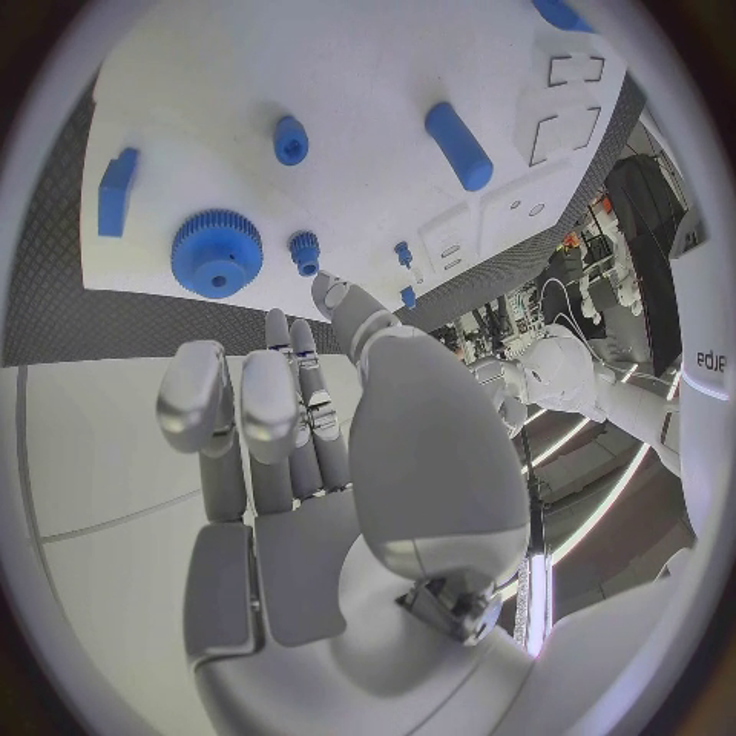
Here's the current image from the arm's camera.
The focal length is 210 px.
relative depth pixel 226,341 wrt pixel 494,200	9.4 centimetres
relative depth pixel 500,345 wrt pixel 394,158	59.9 centimetres
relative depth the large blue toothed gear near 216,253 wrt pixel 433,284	-23.0 centimetres
